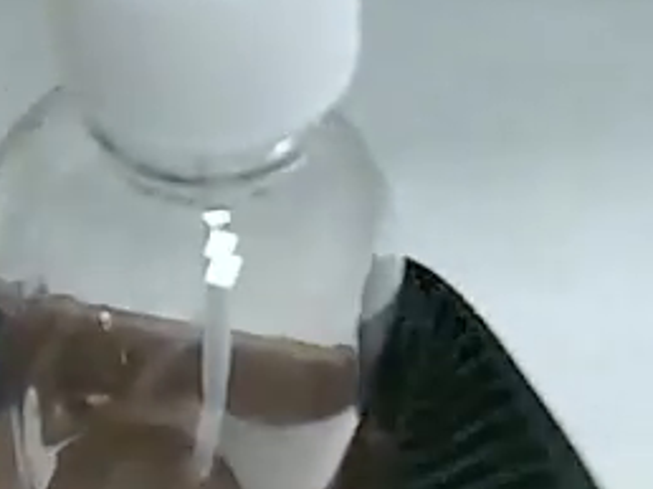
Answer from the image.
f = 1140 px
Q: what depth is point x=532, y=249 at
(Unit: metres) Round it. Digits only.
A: 0.27
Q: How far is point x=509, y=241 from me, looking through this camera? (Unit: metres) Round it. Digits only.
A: 0.27
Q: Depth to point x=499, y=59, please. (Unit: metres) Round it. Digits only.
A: 0.31
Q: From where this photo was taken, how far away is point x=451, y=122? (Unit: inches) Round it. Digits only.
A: 12
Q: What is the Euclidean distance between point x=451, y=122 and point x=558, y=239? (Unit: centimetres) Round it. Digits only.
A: 4
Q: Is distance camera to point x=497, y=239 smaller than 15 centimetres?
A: No
